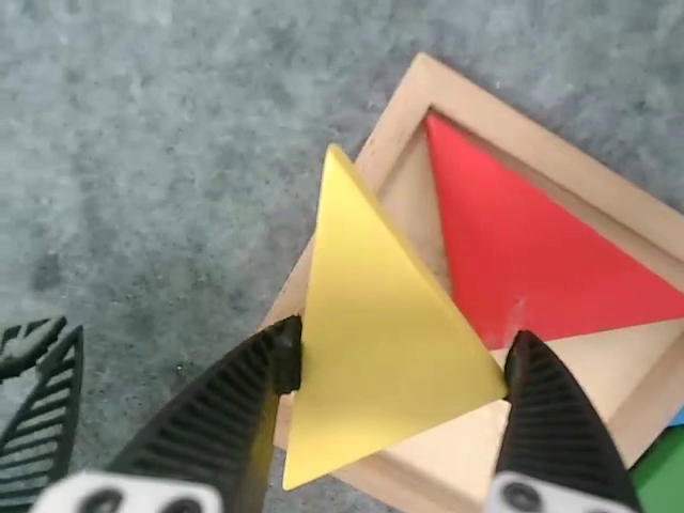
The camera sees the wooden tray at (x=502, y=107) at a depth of 12.7 centimeters.
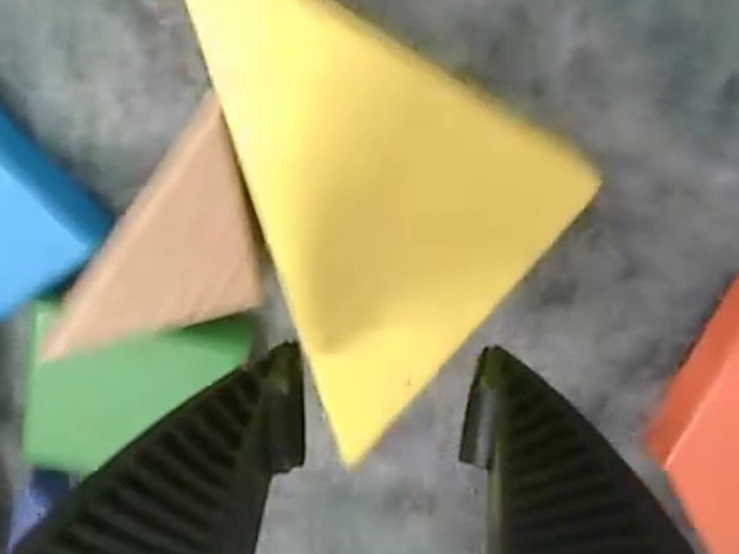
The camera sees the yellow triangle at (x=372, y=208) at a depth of 11.3 centimeters.
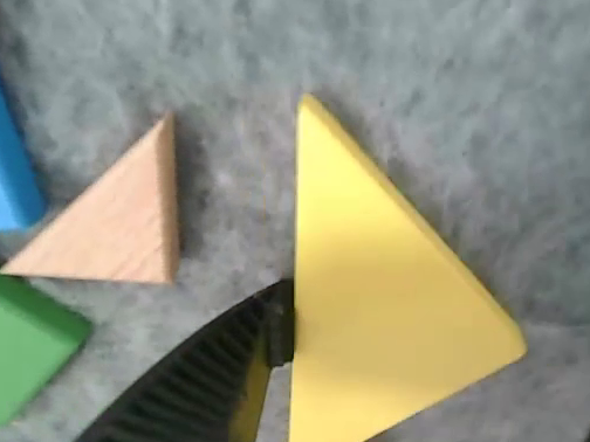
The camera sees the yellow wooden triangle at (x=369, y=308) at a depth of 10.6 centimeters.
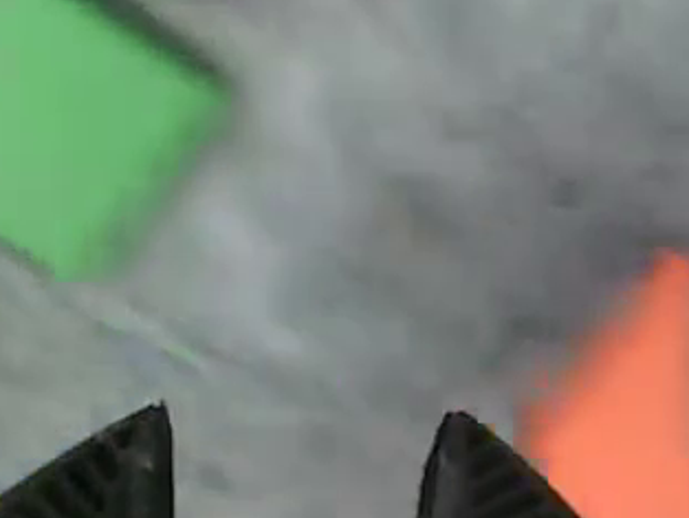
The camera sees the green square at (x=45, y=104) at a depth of 13.1 centimeters.
